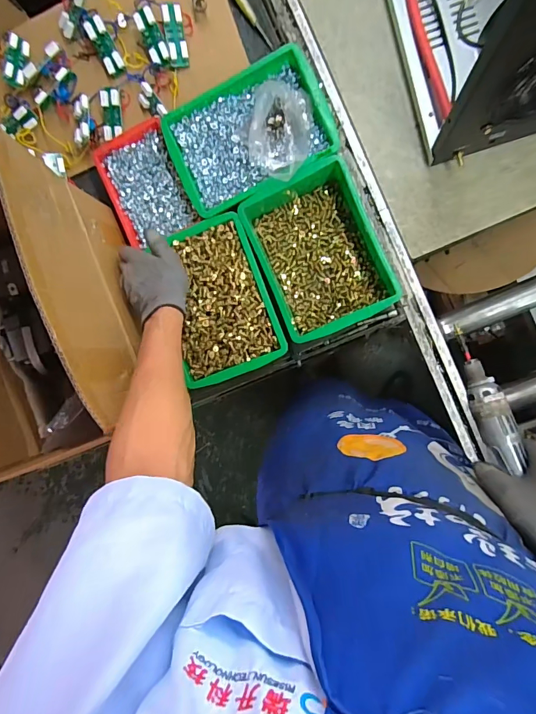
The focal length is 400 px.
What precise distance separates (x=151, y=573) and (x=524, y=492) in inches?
15.62

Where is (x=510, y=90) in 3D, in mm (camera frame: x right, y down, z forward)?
(290, -320, 484)

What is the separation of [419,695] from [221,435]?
1350 millimetres

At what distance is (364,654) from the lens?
20.1cm

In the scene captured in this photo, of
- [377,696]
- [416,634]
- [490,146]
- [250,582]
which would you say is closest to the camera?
[377,696]

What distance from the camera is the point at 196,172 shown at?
664mm

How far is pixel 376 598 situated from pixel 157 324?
37.7 centimetres

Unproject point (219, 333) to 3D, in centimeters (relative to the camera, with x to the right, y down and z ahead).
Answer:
(-7.7, -3.7, 63.8)

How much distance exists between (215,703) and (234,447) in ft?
4.413

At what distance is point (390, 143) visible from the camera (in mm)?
672

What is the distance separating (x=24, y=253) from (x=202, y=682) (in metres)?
0.422

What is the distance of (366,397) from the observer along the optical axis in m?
1.447

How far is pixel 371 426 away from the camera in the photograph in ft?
1.924

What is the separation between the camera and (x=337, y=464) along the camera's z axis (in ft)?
1.561

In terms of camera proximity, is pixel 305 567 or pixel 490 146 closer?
pixel 305 567

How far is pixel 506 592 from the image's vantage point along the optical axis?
25.5cm

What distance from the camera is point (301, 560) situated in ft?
0.891

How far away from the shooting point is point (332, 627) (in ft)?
0.712

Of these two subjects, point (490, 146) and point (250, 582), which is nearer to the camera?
point (250, 582)

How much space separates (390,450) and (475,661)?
296 mm

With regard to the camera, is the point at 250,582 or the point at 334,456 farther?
the point at 334,456

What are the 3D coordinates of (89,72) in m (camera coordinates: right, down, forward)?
(-0.324, -0.515, 0.724)

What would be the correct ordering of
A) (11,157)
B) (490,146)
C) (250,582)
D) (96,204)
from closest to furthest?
(250,582) < (11,157) < (490,146) < (96,204)
